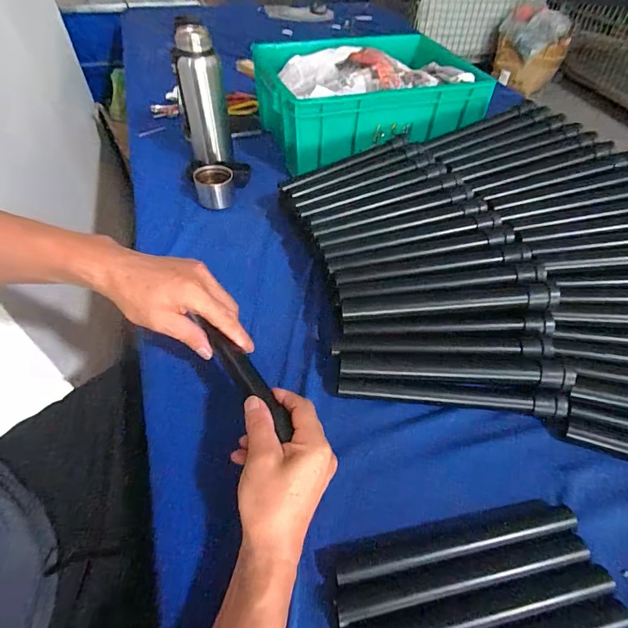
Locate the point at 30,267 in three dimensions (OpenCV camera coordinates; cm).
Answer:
(-25.1, -4.0, 37.2)

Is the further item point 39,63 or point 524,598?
point 39,63

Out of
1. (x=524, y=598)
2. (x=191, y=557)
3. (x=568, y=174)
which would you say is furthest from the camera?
(x=568, y=174)

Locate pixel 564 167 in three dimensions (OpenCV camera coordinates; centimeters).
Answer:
(38.5, -22.5, 59.6)

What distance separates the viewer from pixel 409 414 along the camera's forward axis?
431mm

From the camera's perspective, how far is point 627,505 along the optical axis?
0.362 meters

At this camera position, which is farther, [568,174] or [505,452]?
[568,174]

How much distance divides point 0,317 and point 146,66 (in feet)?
3.311

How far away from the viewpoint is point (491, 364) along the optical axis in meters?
0.421

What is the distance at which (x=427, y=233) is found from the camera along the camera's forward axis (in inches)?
20.88

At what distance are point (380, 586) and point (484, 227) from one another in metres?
0.436

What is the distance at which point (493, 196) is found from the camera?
1.896 feet

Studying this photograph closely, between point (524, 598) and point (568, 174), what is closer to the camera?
point (524, 598)

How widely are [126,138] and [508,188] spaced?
131.3cm

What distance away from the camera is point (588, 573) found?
1.010ft

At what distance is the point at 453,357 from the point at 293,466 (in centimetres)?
22.6

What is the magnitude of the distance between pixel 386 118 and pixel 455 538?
0.662 metres

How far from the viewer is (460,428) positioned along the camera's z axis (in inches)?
16.44

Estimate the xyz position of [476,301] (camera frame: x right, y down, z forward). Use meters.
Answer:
(0.187, -0.014, 0.448)

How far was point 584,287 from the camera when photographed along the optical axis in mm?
471

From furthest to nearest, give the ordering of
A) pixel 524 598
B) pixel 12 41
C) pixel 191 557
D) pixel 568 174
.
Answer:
pixel 12 41 > pixel 568 174 > pixel 191 557 > pixel 524 598

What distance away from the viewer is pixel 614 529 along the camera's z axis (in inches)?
13.72

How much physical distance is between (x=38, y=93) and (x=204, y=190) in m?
1.173
